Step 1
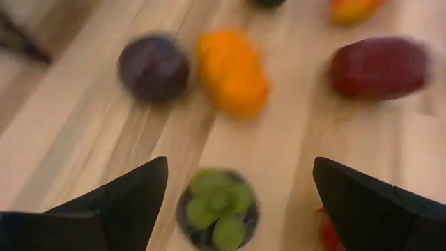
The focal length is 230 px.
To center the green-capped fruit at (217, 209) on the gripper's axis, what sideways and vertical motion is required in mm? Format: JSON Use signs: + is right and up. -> {"right_mm": -14, "up_mm": -38}
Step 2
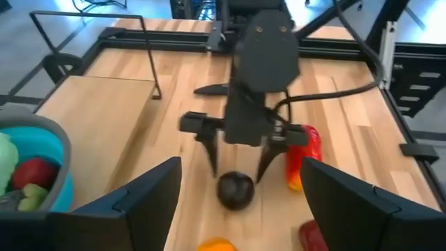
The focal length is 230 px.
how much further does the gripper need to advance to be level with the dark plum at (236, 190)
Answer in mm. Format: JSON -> {"value_mm": 175}
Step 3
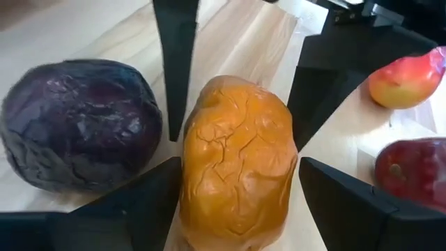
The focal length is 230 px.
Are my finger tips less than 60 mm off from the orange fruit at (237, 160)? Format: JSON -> {"value": true}
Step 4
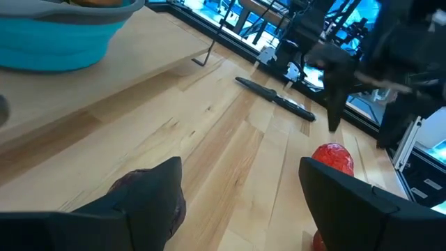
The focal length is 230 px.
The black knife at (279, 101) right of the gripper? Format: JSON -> {"value": true}
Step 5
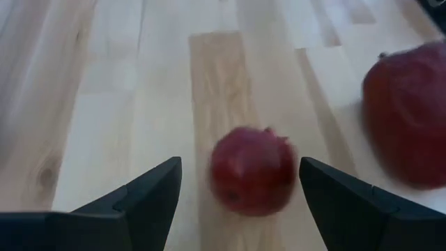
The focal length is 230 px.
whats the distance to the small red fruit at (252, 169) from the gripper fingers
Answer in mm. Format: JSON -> {"value_mm": 10}
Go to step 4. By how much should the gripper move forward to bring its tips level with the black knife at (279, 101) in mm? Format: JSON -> {"value_mm": 401}
